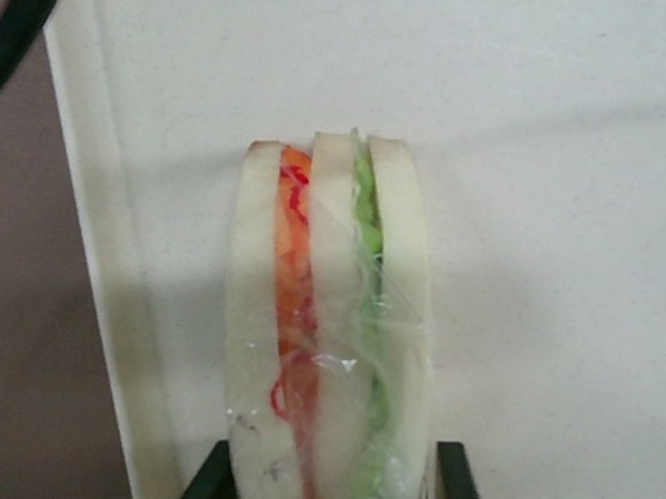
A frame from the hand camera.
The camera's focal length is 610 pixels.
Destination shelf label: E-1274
### How far is the spot at pixel (384, 406) from where the picture was taken? Answer in mm.
around 130 mm

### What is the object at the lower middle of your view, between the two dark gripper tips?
A wrapped sandwich

### So how far is the spot at pixel (309, 283) from the point at (634, 206)? Answer in mm.
around 105 mm

### What's the as-the-crow-flies distance from the spot at pixel (25, 42) to the sandwich at (329, 407)? Answer in mm.
around 148 mm

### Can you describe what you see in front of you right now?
I see a sandwich in clear plastic wrap, with white bread and layers of orange-red and green filling. It is over a pale, off-white surface, with the dark tips of my gripper on either side of it. A brownish area runs along the left side, and something dark pokes into the top left corner.

### Which is closest to the camera between the point at (634, 206) and the sandwich at (329, 407)?
the sandwich

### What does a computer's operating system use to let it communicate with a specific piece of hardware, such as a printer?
A device driver

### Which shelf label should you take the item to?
The item should go to the shelf labelled E-1274.

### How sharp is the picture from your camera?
It is somewhat soft and grainy, though the main shapes are still clear.

